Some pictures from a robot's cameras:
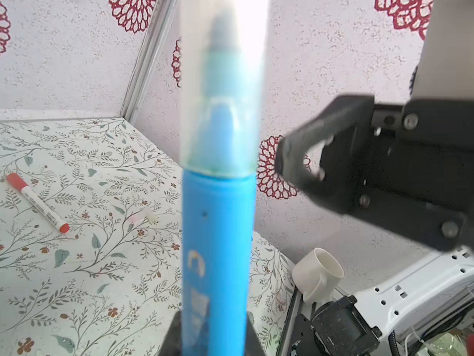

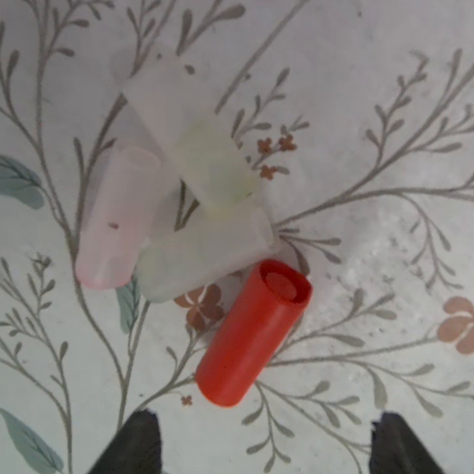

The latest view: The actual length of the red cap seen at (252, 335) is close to 4.1 centimetres.
